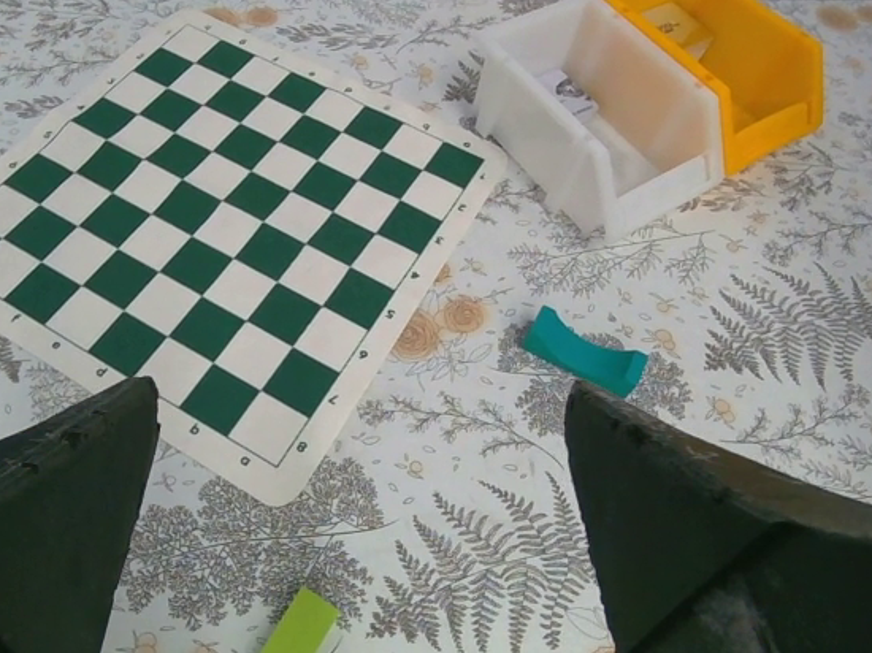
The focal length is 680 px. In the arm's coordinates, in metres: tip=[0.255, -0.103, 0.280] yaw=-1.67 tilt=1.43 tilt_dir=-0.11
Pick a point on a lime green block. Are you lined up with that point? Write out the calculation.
Lime green block: at (309, 618)
Spot straight below the gripper: (328, 595)
Offset right in the picture ≈ -0.010 m
Offset up in the picture ≈ -0.014 m
Picture right, in the arm's axes = (cos(yaw), sin(yaw)) = (cos(-1.67), sin(-1.67)) = (-0.099, -0.995)
Picture up, in the arm's axes = (-sin(yaw), cos(yaw)) = (0.995, -0.099)
Move = offset right × picture right + offset up × picture up = -0.010 × (-0.099, -0.995) + (-0.014) × (0.995, -0.099) = (-0.013, 0.011) m
Goal = tip + move = (0.255, -0.103) + (-0.013, 0.011) = (0.242, -0.092) m
Length of the move = √((-0.013)² + 0.011²) = 0.017 m
Lined up (within 0.02 m)? 0.017 < 0.02, so yes
